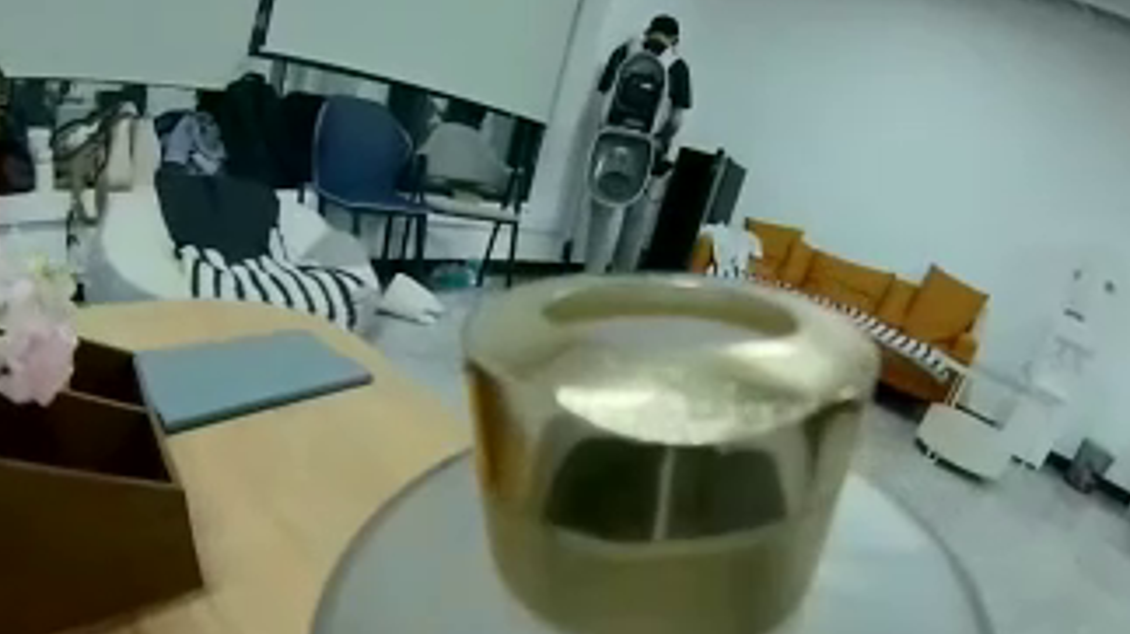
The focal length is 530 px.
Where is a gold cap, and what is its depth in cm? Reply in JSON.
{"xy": [659, 474], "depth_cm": 7.2}
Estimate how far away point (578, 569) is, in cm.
7.5
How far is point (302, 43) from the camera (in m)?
1.74
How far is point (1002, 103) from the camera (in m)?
2.38
